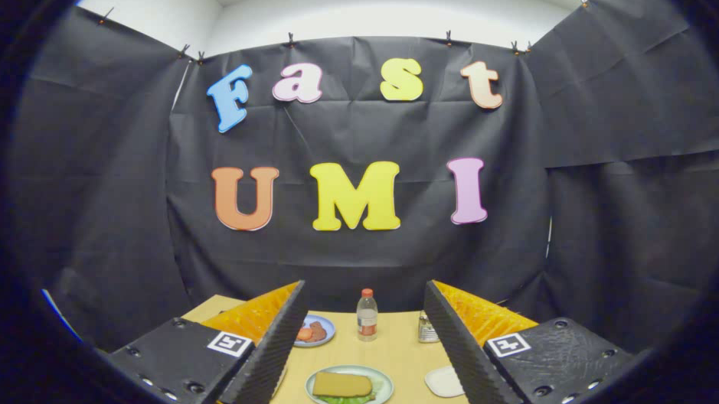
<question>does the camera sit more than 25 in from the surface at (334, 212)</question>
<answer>yes</answer>
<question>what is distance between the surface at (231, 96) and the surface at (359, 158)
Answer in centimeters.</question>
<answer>68.0 cm</answer>
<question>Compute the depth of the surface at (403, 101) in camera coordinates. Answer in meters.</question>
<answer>0.957 m</answer>
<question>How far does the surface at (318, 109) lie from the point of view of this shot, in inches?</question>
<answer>37.4 in</answer>
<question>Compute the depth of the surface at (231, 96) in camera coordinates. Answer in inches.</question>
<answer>35.8 in</answer>
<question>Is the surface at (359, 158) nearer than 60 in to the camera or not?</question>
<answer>yes</answer>
